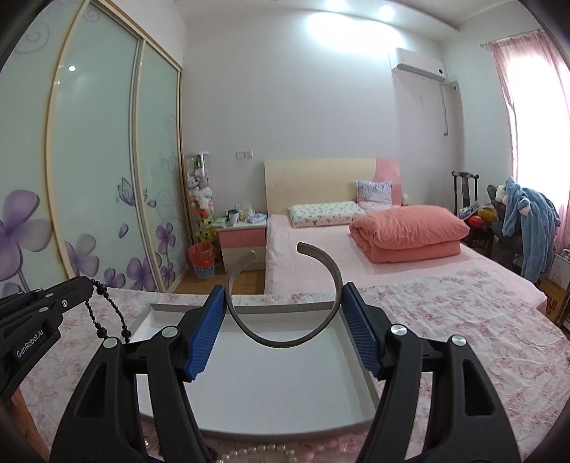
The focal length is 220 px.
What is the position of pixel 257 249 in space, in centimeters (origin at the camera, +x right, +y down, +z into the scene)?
(-24.5, 16.7, 200.5)

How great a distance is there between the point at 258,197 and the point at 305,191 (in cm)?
48.2

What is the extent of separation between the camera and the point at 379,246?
1.086m

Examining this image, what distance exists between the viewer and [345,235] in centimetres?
158.0

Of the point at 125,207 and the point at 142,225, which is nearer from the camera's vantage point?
the point at 125,207

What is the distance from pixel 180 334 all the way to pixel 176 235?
6.978 ft

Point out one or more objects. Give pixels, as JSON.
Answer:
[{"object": "open metal bangle", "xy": [285, 302]}, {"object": "dark bead string", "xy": [106, 313]}, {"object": "empty white tray", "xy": [360, 360]}]

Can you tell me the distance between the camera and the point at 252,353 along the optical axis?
264 mm

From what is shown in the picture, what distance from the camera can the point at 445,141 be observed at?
213.7 cm

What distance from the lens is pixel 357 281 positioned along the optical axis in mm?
994

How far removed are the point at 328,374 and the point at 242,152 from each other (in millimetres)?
2178

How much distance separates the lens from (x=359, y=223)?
1391 mm

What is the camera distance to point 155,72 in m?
1.289

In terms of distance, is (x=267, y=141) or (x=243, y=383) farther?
(x=267, y=141)

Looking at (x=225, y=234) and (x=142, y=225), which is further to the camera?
(x=225, y=234)

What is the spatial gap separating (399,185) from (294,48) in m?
1.937

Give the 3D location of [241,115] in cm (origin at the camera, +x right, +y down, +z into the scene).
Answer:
(-43.8, -118.0, 200.4)

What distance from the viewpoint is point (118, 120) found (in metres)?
1.002
